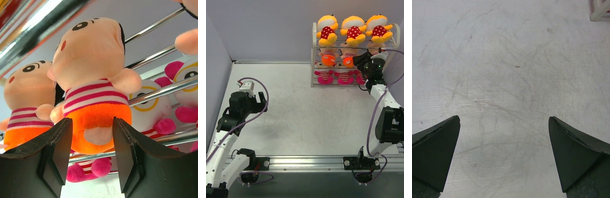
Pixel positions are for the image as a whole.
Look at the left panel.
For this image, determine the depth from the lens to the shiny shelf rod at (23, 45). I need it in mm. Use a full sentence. The shiny shelf rod at (23, 45) appears at a camera distance of 58 mm.
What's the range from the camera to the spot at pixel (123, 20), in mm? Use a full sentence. The z-distance from the camera to the spot at pixel (123, 20) is 337 mm.
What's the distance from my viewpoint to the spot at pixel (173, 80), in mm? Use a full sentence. The distance between the lens and the spot at pixel (173, 80) is 292 mm.
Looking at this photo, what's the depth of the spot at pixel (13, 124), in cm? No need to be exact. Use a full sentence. The spot at pixel (13, 124) has a depth from the camera of 24 cm.
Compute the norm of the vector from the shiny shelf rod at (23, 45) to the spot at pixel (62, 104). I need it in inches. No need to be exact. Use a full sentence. The estimated distance from the spot at pixel (62, 104) to the shiny shelf rod at (23, 45) is 6 in.
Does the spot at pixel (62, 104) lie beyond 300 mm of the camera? no
